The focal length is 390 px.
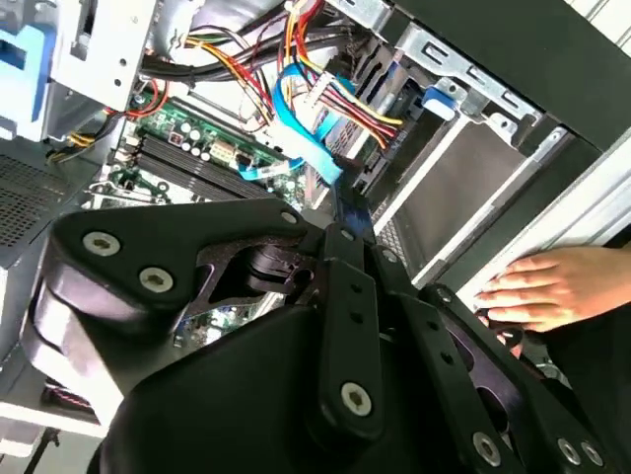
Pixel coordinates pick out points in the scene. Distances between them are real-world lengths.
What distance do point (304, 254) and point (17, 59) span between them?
0.156 m

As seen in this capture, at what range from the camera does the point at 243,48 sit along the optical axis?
29.2 cm

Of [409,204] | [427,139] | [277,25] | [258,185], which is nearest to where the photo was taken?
[427,139]

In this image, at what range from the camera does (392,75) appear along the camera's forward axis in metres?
0.216

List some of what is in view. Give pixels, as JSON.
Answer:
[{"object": "blue cable", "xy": [301, 129]}]

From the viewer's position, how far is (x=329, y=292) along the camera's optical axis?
8.8 centimetres

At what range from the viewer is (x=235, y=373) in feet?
0.219

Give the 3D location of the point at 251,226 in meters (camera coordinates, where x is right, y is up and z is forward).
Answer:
(-0.016, 0.002, 0.102)

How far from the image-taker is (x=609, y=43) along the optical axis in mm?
166

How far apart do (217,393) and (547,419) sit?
7.5 centimetres

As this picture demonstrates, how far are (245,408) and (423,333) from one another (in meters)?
0.047

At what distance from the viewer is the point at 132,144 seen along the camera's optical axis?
0.327 metres

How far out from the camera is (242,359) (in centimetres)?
7.0

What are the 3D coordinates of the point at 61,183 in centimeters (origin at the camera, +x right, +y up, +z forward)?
(-21.5, 4.4, 32.9)

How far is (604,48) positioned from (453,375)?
0.169 m

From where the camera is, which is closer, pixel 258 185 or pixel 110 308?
pixel 110 308

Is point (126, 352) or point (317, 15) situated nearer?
point (126, 352)

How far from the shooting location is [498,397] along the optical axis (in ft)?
0.327
